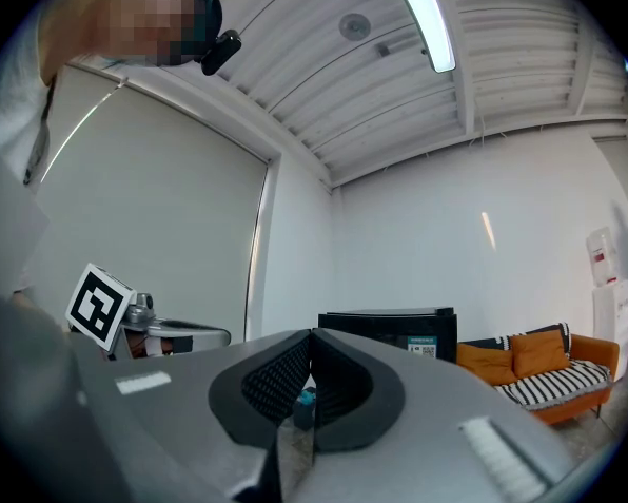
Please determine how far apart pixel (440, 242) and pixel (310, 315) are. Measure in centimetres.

153.2 centimetres.

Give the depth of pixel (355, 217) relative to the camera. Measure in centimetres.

208.2 centimetres.

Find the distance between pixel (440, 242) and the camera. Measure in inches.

53.8 inches.

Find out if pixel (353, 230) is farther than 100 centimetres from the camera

Yes.

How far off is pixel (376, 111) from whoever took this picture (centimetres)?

134.6 centimetres.

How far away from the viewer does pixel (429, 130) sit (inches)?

56.1 inches.

